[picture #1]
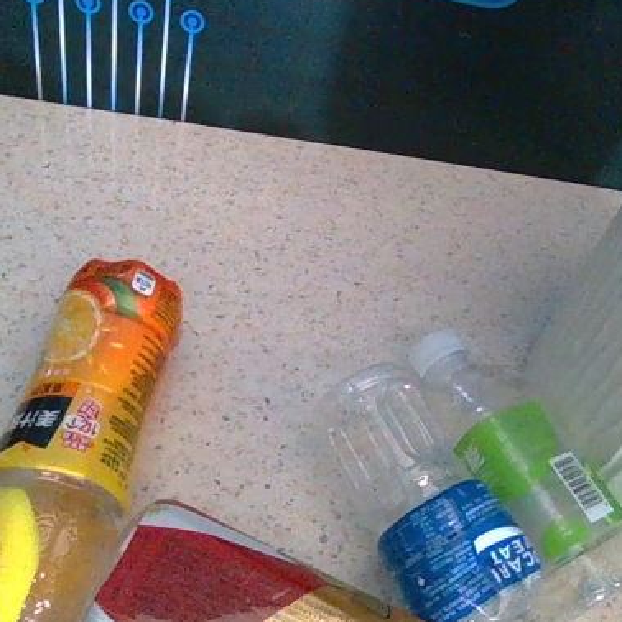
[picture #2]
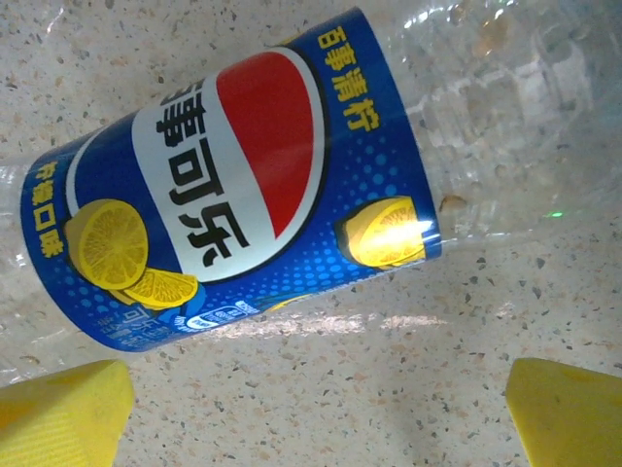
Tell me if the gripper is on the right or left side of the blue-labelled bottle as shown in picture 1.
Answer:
left
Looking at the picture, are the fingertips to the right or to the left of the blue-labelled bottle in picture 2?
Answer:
left
